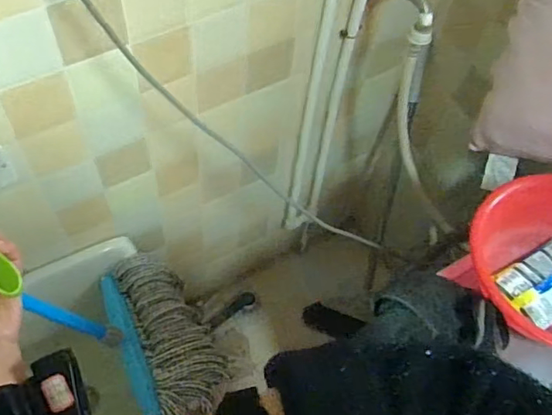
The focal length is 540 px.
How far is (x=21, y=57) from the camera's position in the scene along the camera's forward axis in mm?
732

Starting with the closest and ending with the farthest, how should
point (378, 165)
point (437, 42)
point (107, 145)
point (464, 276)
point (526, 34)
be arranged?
point (464, 276) → point (526, 34) → point (107, 145) → point (437, 42) → point (378, 165)

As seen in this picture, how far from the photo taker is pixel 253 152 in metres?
1.251

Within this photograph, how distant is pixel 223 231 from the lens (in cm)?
148.6

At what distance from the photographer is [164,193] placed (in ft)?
3.812

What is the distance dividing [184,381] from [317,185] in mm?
704

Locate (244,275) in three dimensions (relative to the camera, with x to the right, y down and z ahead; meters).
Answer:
(-0.105, 0.220, 1.723)

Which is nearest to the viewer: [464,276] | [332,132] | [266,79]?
[464,276]

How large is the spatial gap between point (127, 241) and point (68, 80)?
488mm

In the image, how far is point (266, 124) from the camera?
1192mm

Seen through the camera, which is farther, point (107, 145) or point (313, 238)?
point (313, 238)

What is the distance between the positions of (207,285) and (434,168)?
0.776 metres

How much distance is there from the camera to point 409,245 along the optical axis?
132.2cm

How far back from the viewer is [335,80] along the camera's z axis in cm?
117.9

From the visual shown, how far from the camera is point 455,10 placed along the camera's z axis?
3.723 ft

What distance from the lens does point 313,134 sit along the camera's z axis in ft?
4.341

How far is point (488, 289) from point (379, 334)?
0.147 meters

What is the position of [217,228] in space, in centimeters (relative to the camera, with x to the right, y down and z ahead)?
(-16.3, 6.1, 146.5)

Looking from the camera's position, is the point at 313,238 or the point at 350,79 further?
the point at 313,238

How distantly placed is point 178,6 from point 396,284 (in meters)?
0.510

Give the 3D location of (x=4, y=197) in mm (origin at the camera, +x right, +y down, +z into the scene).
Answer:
(-468, -17, 902)

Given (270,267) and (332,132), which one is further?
(270,267)

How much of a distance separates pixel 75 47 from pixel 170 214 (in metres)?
0.585
